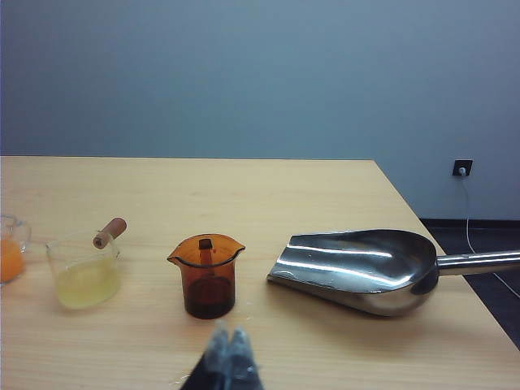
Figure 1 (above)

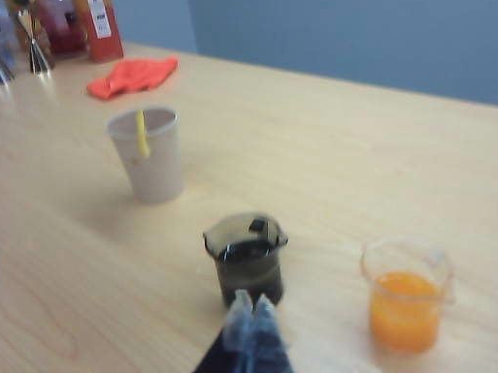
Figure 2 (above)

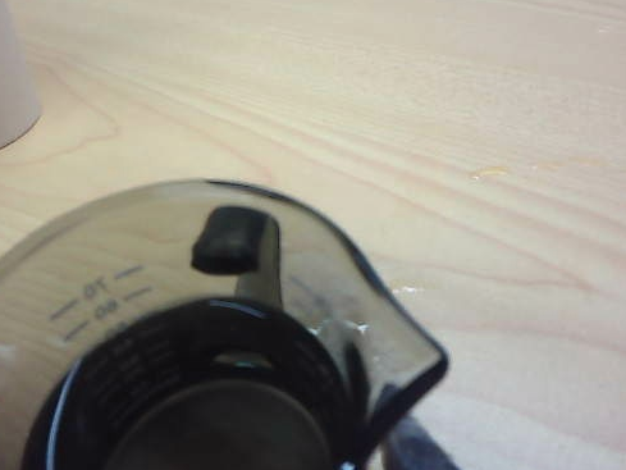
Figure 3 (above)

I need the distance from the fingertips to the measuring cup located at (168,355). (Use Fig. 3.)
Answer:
46 millimetres.
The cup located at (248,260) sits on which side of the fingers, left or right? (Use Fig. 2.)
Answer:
Should be left.
